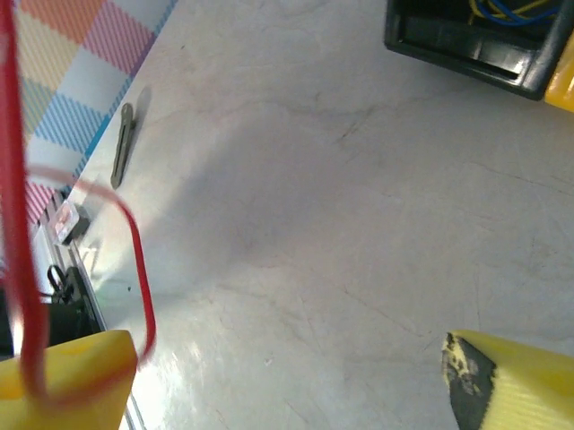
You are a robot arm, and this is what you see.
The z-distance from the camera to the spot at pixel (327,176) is 306 mm.
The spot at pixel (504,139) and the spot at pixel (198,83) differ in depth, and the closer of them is the spot at pixel (504,139).
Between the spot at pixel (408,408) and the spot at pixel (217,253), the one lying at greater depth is the spot at pixel (217,253).
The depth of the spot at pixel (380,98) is 294 mm.
